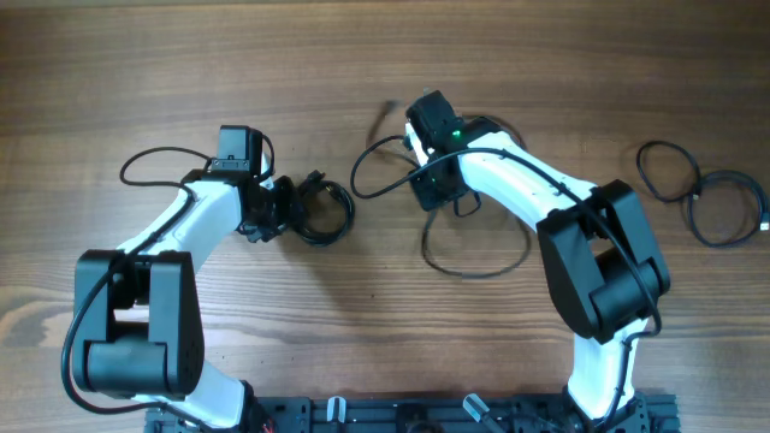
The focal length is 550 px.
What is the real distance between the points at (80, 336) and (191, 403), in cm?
14.3
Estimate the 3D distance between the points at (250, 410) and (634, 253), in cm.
49.3
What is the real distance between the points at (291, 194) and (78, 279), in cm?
39.5
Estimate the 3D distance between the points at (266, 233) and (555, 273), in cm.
46.4
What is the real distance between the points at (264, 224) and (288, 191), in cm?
6.4
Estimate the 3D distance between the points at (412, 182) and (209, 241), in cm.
35.8
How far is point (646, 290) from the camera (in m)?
0.503
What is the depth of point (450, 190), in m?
0.803
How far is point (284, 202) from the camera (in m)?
0.825
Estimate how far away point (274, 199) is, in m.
0.802
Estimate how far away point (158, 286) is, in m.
0.453
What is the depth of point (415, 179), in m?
0.843
